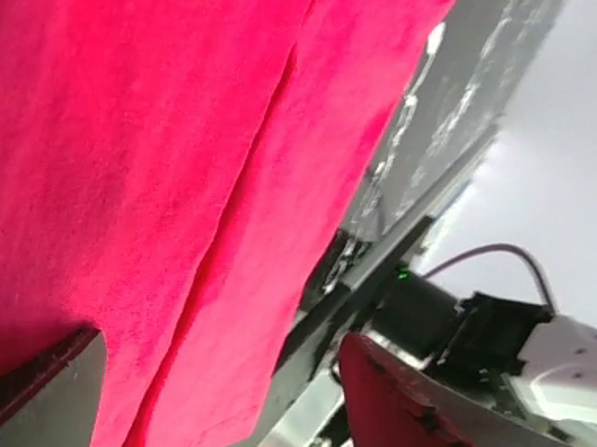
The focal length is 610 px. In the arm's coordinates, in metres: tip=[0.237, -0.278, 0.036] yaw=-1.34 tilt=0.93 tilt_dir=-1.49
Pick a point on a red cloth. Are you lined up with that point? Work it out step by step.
Red cloth: pixel (69, 55)
Going straight down, the gripper lands at: (148, 298)
Offset right in the image ≈ -0.005 m
Offset up in the image ≈ 0.077 m
Image right, in the arm's axes = (cos(yaw), sin(yaw)) = (cos(-1.34), sin(-1.34)) = (0.229, -0.973)
Image up, in the arm's axes = (-sin(yaw), cos(yaw)) = (0.973, 0.229)
Move = offset right * image right + offset up * image up = -0.005 * (0.229, -0.973) + 0.077 * (0.973, 0.229) = (0.074, 0.022) m
Goal = tip + move = (0.237, -0.278) + (0.074, 0.022) = (0.311, -0.256) m
Length of the move = sqrt(0.074^2 + 0.022^2) = 0.077 m
Lined up (within 0.02 m)? 0.077 >= 0.02, so no
